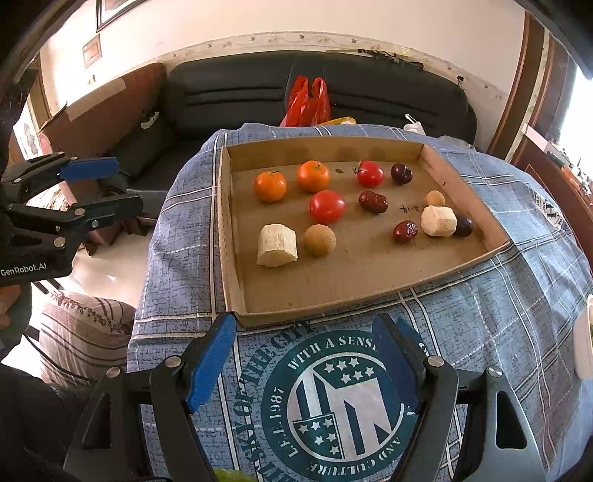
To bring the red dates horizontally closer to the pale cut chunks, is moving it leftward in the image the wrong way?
no
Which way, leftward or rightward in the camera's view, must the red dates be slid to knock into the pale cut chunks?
leftward
